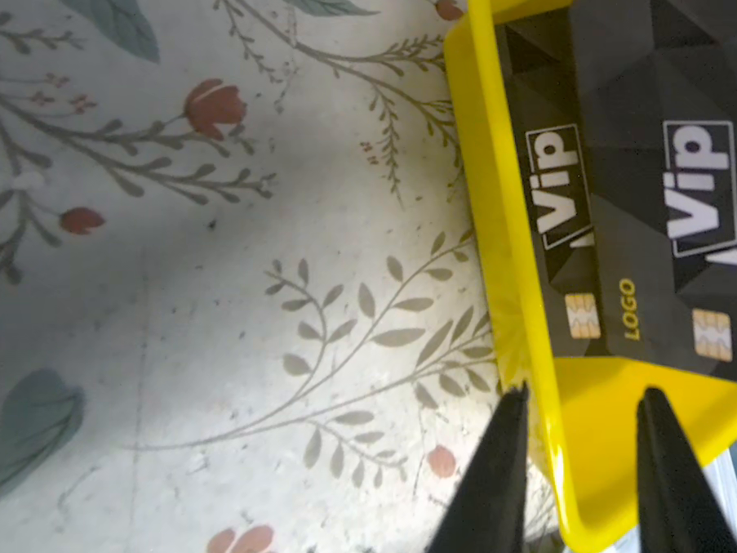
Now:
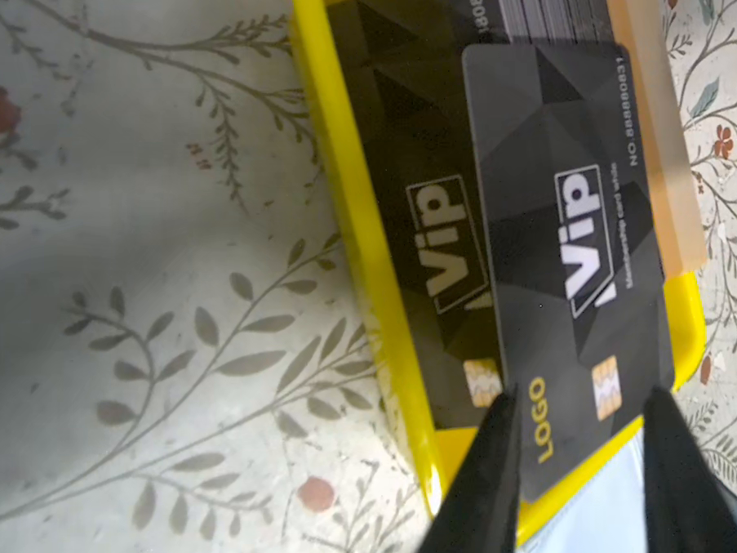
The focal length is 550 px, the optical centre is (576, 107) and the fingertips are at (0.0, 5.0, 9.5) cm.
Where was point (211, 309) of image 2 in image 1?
[371, 286]
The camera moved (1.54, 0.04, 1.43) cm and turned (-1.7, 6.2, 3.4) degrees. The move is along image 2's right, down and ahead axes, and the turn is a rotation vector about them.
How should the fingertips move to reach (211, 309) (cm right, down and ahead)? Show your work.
Match in image 1: (371, 286)
Lens distortion: small
Corrected for the turn = (371, 286) rotated by (1.7, -6.2, -3.4) degrees = (314, 290)
Shift in x = 314 - 211 = 103 px
Pixels from centre = 314 - 576 = -262 px
Depth = (focal length × move right - pixels from centre × move ahead) / shift = (550 × 1.54 - (-262) × 1.43) / 103 = (847 - (-374.66)) / 103 = 1221.66 / 103 = 11.9 cm
Right of the camera ≈ -8.0 cm
Down from the camera ≈ 4.1 cm
Offset = (right, down, depth) - fingertips = (-8.0, 4.1, 11.9) - (0.0, 5.0, 9.5) = (-8.0, -0.9, 2.4) cm
Between the fingers? no
